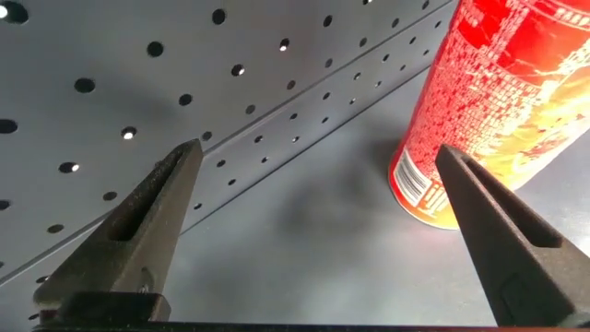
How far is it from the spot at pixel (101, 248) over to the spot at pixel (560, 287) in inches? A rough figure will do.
4
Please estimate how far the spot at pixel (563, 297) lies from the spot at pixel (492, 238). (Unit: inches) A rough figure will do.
1
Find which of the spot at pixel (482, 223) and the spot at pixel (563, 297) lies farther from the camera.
spot at pixel (482, 223)
